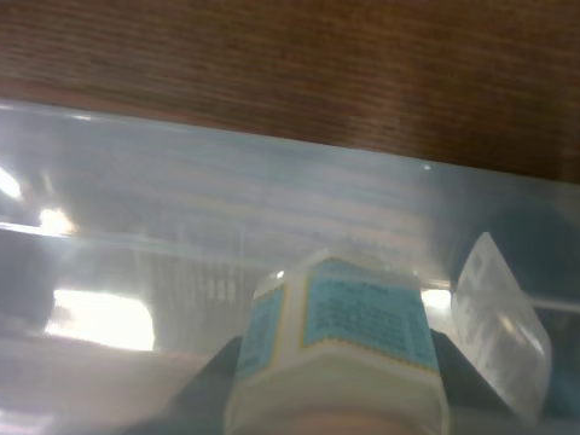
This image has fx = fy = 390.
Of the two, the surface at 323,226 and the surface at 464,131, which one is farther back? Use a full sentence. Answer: Between the surface at 323,226 and the surface at 464,131, the object deeper in the scene is the surface at 323,226.
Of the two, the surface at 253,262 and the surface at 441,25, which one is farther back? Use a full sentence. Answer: Between the surface at 253,262 and the surface at 441,25, the object deeper in the scene is the surface at 253,262.
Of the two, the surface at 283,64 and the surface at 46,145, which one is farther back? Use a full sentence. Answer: Between the surface at 283,64 and the surface at 46,145, the object deeper in the scene is the surface at 46,145.
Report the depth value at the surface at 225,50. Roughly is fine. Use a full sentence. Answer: The estimated depth of the surface at 225,50 from the camera is 11 centimetres.
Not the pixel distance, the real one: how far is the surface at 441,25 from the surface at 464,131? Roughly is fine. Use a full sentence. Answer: The distance of the surface at 441,25 from the surface at 464,131 is about 3 centimetres.
